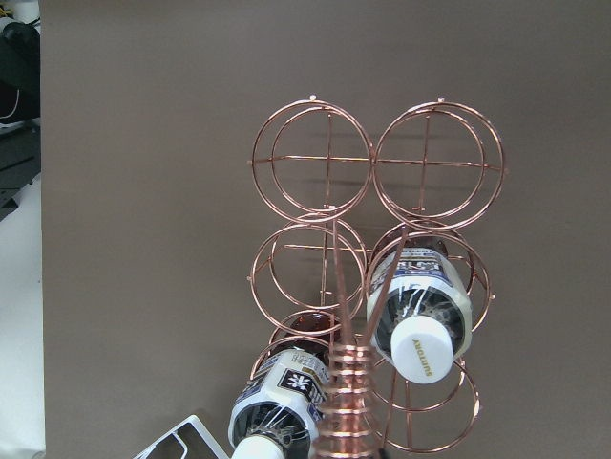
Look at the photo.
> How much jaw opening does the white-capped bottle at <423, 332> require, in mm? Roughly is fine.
49 mm
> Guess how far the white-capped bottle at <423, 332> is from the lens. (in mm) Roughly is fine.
232 mm
